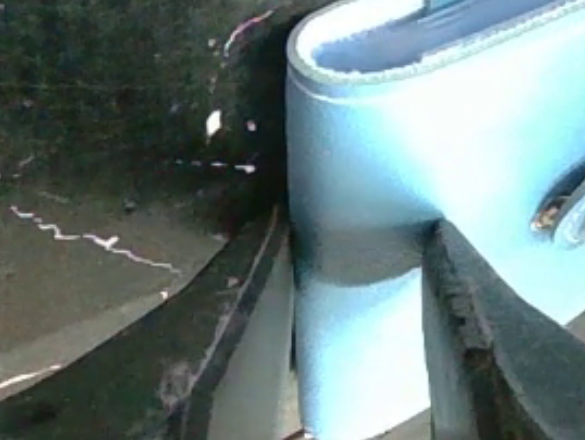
From where the picture was taken, the surface at (349,397) is about 181 mm away.
From where the picture was taken, the surface at (229,31) is about 113 mm away.
From where the picture was taken, the surface at (462,166) is about 134 mm away.
From where the picture was taken, the surface at (216,18) is about 110 mm away.
From where the picture was taken, the surface at (57,16) is about 98 mm away.
